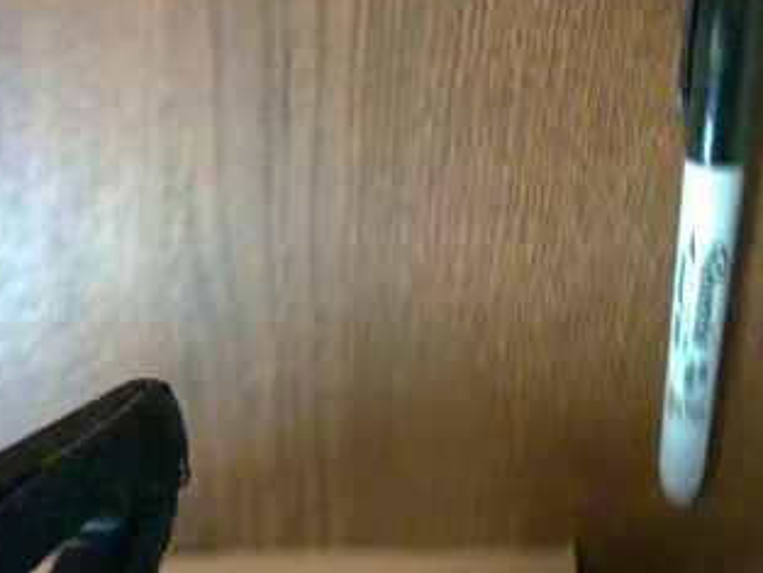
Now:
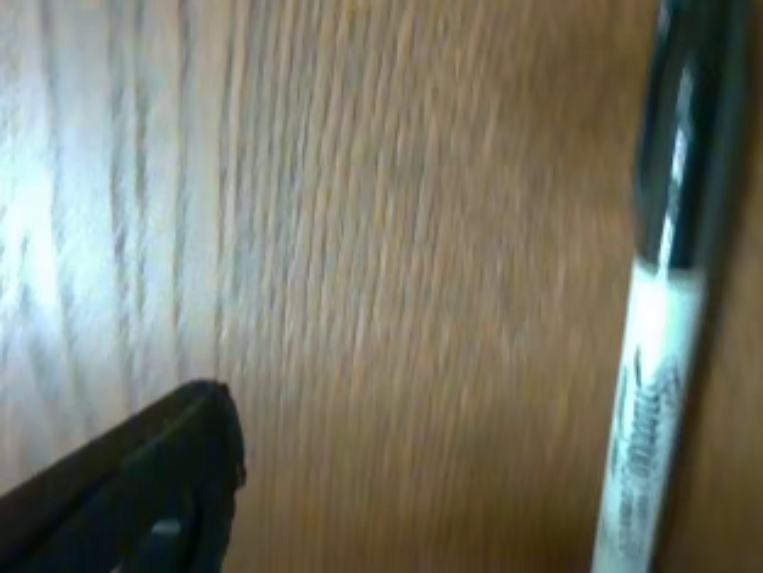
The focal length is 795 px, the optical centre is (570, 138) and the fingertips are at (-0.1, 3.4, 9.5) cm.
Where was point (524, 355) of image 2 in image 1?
[596, 250]
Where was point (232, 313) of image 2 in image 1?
[358, 228]
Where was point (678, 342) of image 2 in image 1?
[724, 224]
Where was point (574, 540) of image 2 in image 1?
[644, 412]
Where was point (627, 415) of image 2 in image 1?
[685, 292]
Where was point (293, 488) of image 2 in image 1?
[408, 379]
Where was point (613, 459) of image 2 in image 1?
[675, 332]
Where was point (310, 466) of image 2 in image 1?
[422, 358]
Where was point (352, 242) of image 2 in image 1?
[454, 161]
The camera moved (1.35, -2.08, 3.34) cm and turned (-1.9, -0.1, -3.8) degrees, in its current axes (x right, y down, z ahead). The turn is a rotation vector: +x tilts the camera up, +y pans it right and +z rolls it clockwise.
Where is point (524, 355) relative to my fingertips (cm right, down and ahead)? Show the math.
Same point in image 1: (596, 250)
Lens distortion: small
Without the rotation = (596, 250) rotated by (1.9, 0.1, 3.8) degrees = (591, 225)
Parallax in y = 225 - 355 = -130 px
Pixels from centre = 225 - 138 = 87 px
Depth = (focal length × move down - pixels from centre × move ahead) / parallax = (795 × (-2.08) - 87 × 3.34) / (-130) = (-1653.6 - 290.58) / (-130) = -1944.18 / (-130) = 15.0 cm
Right of the camera = (x - centre x) × depth / focal length = (524 - 570) × 15.0 / 795 = -0.9 cm
Down from the camera = (y - centre y) × depth / focal length = (355 - 138) × 15.0 / 795 = 4.1 cm
Offset = (right, down, depth) - fingertips = (-0.9, 4.1, 15.0) - (-0.1, 3.4, 9.5) = (-0.8, 0.7, 5.5) cm
Between the fingers? no
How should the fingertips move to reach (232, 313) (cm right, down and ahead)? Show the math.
Same point in image 1: (358, 228)
Lens distortion: small
Without the rotation = (358, 228) rotated by (1.9, 0.1, 3.8) degrees = (355, 187)
Parallax in y = 187 - 313 = -126 px
Pixels from centre = 187 - 138 = 49 px
Depth = (focal length × move down - pixels from centre × move ahead) / parallax = (795 × (-2.08) - 49 × 3.34) / (-126) = (-1653.6 - 163.66) / (-126) = -1817.26 / (-126) = 14.4 cm
Right of the camera = (x - centre x) × depth / focal length = (232 - 570) × 14.4 / 795 = -6.1 cm
Down from the camera = (y - centre y) × depth / focal length = (313 - 138) × 14.4 / 795 = 3.2 cm
Offset = (right, down, depth) - fingertips = (-6.1, 3.2, 14.4) - (-0.1, 3.4, 9.5) = (-6.0, -0.2, 4.9) cm
Between the fingers? no
